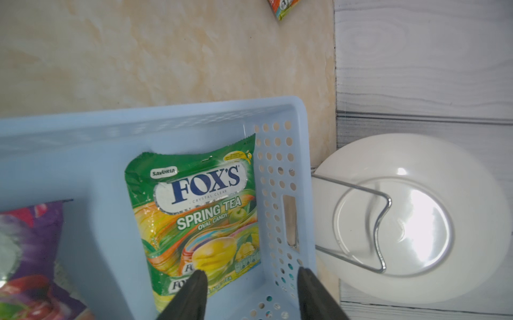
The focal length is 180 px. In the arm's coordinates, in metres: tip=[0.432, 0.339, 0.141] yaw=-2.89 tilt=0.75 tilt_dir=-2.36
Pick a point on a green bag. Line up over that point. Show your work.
Green bag: at (194, 215)
Spot straight below the gripper: (192, 219)
Gap right in the picture: about 0.001 m
Gap up in the picture: about 0.002 m
Picture right, in the arm's axes = (cos(yaw), sin(yaw)) = (cos(-2.89), sin(-2.89)) = (-0.969, -0.249)
Picture up, in the arm's axes = (-sin(yaw), cos(yaw)) = (0.249, -0.969)
Move = gap right * picture right + gap up * picture up = 0.001 * (-0.969, -0.249) + 0.002 * (0.249, -0.969) = (0.000, -0.002) m
Target = tip + move = (0.432, 0.339) + (0.000, -0.002) = (0.432, 0.337) m
Length of the move = sqrt(0.000^2 + (-0.002)^2) = 0.002 m
Already lined up (within 0.02 m)? 0.002 < 0.02, so yes
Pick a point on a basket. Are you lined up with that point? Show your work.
Basket: at (139, 116)
Spot straight below the gripper: (192, 219)
Gap right in the picture: about -0.044 m
Gap up in the picture: about 0.074 m
Picture right, in the arm's axes = (cos(yaw), sin(yaw)) = (cos(-2.89), sin(-2.89)) = (-0.969, -0.249)
Picture up, in the arm's axes = (-sin(yaw), cos(yaw)) = (0.249, -0.969)
Move = gap right * picture right + gap up * picture up = -0.044 * (-0.969, -0.249) + 0.074 * (0.249, -0.969) = (0.061, -0.061) m
Target = tip + move = (0.432, 0.339) + (0.061, -0.061) = (0.493, 0.278) m
Length of the move = sqrt(0.061^2 + (-0.061)^2) = 0.086 m
Lined up (within 0.02 m)? 0.086 >= 0.02, so no
